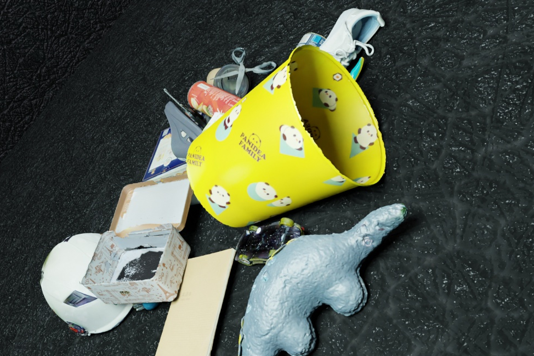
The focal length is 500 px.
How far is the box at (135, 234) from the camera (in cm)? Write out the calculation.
Opposite edges: (141, 182), (141, 304)
Actual size across the line of sight ≈ 24.3 cm
Size in pixels = 304 − 182 = 122 px
Depth = focal length × actual size / size in pixels = 500 × 24.3 / 122 = 99.6 cm
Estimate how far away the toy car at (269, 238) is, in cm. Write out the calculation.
Opposite edges: (235, 260), (291, 218)
Actual size across the line of sight ≈ 11.6 cm
Size in pixels = √((291 − 235)² + (260 − 218)²) = 70 px
Depth = focal length × actual size / size in pixels = 500 × 11.6 / 70 = 82.9 cm
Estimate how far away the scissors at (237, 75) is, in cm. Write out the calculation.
Opposite edges: (207, 80), (276, 65)
Actual size across the line of sight ≈ 16.4 cm
Size in pixels = √((276 − 207)² + (80 − 65)²) = 71 px
Depth = focal length × actual size / size in pixels = 500 × 16.4 / 71 = 115.5 cm
